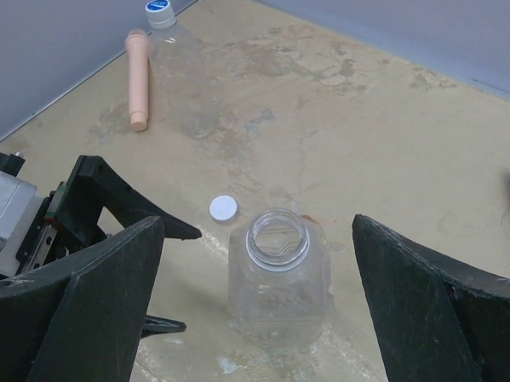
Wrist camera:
* **the bottle at (180,75) depth along approach from fingertips:** 12 inches
* **the bottle at (180,75) side-to-side offset relative to the gripper:** 4 inches to the left
* **L/R of the white cap at (161,15) w.r.t. gripper:** left
* **the white cap at (161,15) range from camera:** 15 inches
